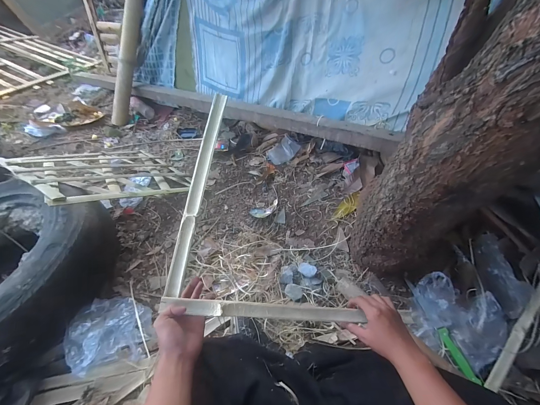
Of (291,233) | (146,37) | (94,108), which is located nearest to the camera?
(291,233)

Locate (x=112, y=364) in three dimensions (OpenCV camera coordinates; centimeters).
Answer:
(-36.3, 37.4, 55.0)

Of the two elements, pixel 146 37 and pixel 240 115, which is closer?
pixel 240 115

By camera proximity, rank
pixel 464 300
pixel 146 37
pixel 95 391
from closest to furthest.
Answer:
pixel 95 391
pixel 464 300
pixel 146 37

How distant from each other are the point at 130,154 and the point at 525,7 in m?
1.32

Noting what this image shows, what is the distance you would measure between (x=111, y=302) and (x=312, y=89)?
1029 millimetres

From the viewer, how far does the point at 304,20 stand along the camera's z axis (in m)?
0.96

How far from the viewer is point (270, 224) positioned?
85.5cm

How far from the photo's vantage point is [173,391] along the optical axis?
1.128 feet

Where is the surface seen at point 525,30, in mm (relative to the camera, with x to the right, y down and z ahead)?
(253, -170, 236)

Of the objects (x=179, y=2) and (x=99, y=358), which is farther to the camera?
(x=179, y=2)

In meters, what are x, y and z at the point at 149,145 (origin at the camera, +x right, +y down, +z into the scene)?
(-0.630, -0.298, 1.246)

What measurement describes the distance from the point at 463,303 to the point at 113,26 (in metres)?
2.35

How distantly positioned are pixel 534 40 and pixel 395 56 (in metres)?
0.69

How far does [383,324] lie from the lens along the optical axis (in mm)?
428

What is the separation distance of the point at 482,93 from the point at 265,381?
53.2 centimetres

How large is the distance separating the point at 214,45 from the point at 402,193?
1.14 metres

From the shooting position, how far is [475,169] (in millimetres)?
340

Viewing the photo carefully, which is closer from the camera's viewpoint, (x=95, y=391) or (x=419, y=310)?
(x=95, y=391)

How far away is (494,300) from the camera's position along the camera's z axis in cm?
56.4

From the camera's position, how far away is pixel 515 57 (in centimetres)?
24.7

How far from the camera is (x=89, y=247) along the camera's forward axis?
2.136 feet

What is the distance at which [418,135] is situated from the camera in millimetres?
376
